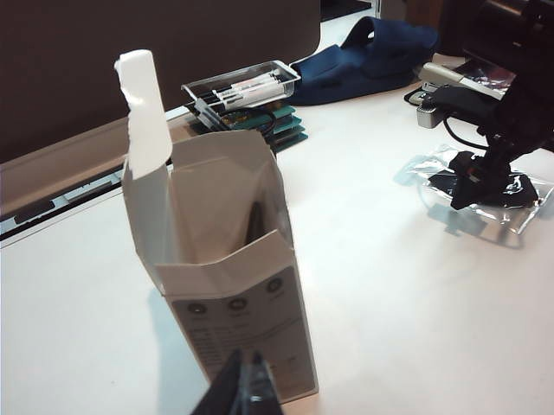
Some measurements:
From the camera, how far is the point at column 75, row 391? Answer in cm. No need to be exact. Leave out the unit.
35
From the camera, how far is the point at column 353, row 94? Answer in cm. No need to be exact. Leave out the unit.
74
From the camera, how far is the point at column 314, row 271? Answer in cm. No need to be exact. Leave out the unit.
43
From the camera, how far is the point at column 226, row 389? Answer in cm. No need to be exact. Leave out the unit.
8
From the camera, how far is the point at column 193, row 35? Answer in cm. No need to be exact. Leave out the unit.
68
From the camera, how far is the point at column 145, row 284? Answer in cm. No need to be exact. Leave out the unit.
44
